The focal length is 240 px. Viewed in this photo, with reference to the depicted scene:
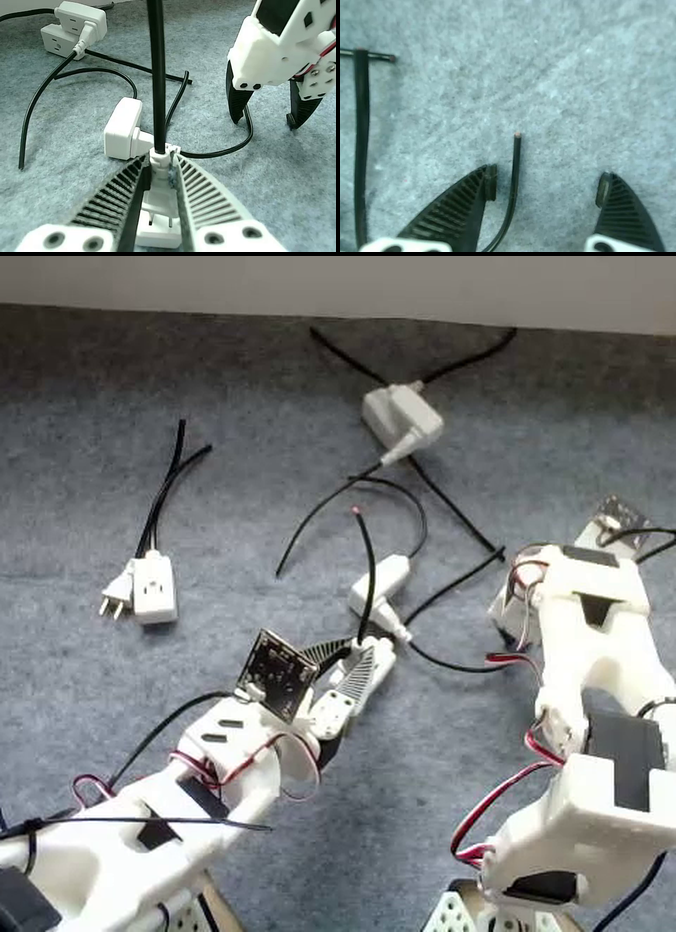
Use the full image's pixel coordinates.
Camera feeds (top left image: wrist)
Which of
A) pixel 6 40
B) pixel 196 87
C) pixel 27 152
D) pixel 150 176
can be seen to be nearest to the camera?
pixel 150 176

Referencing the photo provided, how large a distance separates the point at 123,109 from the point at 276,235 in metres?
0.142

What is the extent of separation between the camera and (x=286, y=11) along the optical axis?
0.134 m

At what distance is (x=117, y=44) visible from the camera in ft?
1.064

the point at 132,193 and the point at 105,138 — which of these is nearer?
the point at 132,193

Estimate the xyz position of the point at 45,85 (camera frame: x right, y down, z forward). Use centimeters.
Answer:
(-10.9, -3.5, 21.0)

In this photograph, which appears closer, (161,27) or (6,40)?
(161,27)

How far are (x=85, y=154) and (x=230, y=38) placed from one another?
0.286 metres

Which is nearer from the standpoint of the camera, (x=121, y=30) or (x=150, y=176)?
(x=150, y=176)

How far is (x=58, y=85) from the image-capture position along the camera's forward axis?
0.252m

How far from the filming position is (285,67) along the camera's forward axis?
0.162 meters

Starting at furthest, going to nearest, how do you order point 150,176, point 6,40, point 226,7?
point 226,7
point 6,40
point 150,176

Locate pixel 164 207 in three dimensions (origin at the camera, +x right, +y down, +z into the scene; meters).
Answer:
(-0.002, 0.044, 0.127)

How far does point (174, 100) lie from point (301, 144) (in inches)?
4.98

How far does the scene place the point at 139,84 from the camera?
0.867ft

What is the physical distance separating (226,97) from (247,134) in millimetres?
54

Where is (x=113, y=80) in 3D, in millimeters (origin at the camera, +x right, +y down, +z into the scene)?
(-61, -51, 265)

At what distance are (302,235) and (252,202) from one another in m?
0.037

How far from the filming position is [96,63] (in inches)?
11.29

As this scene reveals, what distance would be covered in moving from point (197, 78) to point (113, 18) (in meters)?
0.193

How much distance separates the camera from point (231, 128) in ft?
0.742

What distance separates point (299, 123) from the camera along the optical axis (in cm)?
22.2

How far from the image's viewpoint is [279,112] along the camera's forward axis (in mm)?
250
